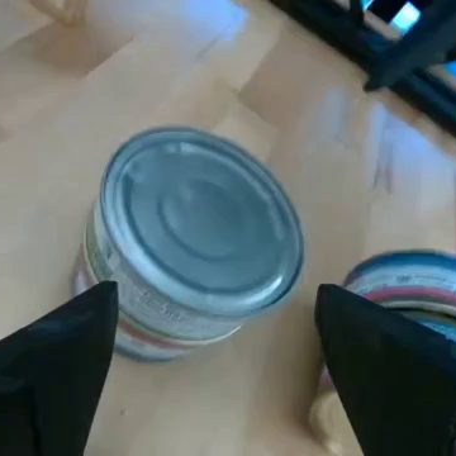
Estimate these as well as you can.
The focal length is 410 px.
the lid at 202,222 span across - 8.2 cm
